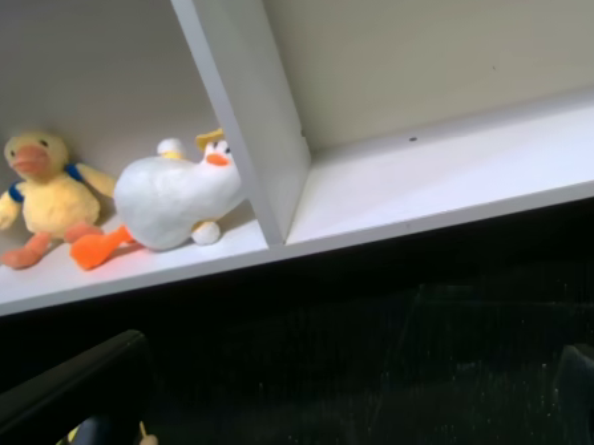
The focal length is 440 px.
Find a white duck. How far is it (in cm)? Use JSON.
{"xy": [177, 193], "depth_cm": 33.5}
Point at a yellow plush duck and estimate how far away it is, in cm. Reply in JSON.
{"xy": [52, 198], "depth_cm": 41.3}
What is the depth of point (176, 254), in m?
0.348
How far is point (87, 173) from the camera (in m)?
0.440
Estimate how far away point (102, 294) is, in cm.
34.6
